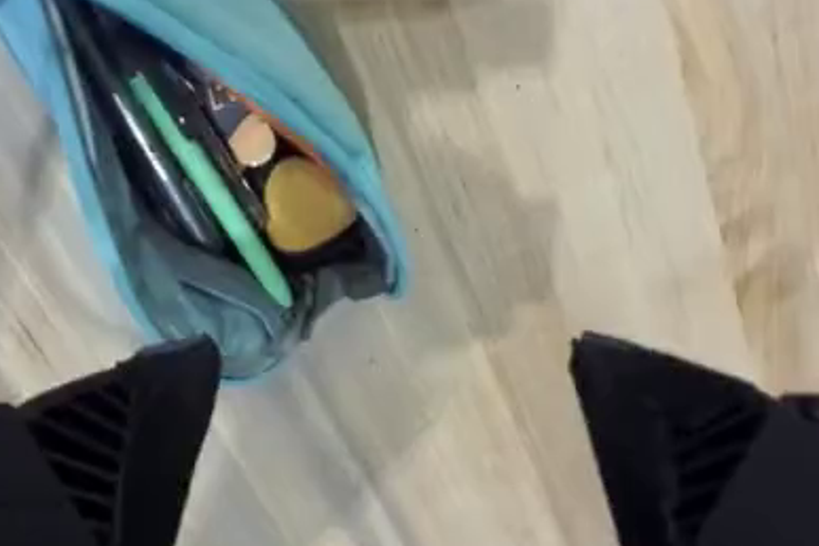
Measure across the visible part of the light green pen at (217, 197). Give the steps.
True size ~ 11.2 cm
Edge pixels: (136, 72), (289, 306)
Apparent size = sqrt((289 - 136)**2 + (306 - 72)**2) = 280 px
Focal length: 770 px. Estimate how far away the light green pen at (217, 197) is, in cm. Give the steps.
Depth = focal length * true size / apparent size = 770 * 11.2 / 280 = 30.8 cm
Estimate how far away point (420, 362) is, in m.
0.407
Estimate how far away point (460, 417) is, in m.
0.424
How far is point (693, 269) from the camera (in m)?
0.408
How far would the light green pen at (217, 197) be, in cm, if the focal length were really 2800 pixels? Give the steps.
Depth = focal length * true size / apparent size = 2800 * 11.2 / 280 = 112.0 cm
